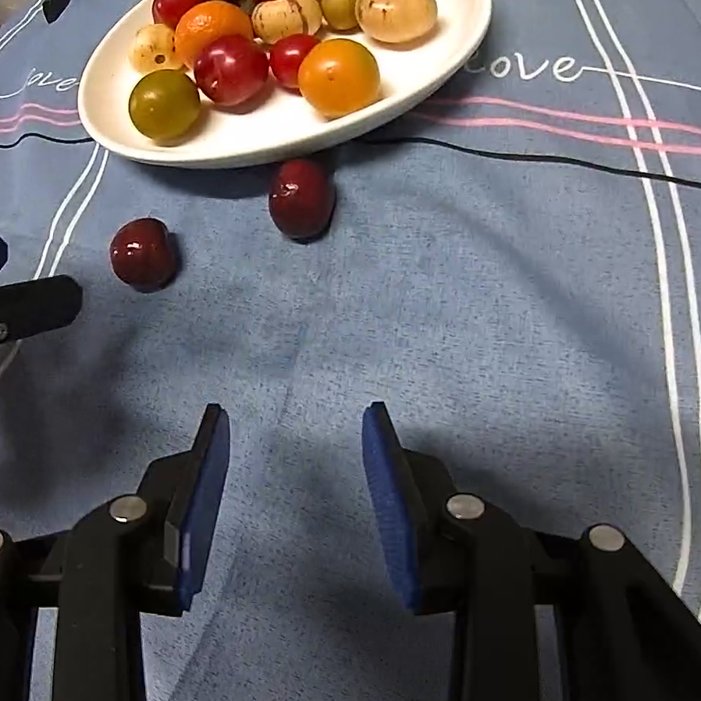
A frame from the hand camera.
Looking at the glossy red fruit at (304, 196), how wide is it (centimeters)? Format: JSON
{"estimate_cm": 2.6}
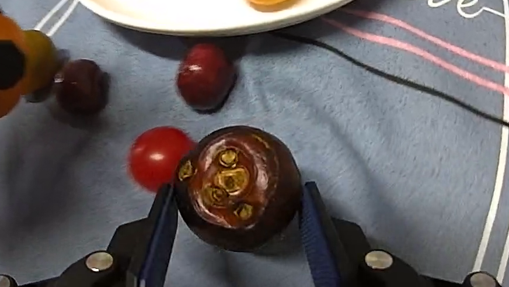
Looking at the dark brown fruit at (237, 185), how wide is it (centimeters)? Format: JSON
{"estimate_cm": 4.1}
